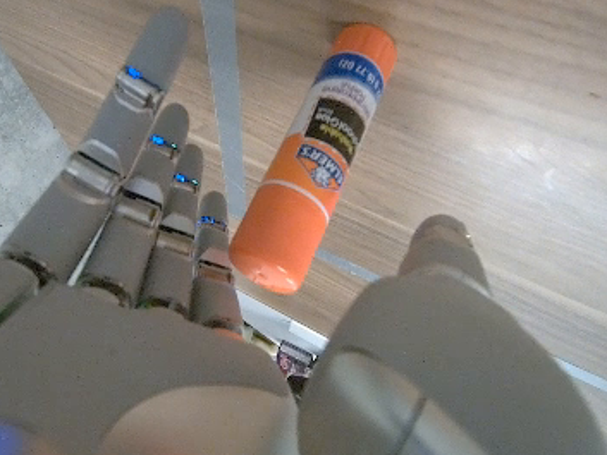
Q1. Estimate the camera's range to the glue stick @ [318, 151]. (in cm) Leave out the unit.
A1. 13.0

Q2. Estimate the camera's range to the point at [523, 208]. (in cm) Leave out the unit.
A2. 20.9

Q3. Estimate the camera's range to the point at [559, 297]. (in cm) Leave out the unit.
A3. 25.9

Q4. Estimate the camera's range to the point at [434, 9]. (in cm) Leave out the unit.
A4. 14.5

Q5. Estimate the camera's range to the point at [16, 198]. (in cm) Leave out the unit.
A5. 35.7

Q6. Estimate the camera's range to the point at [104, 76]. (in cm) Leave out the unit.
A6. 25.5

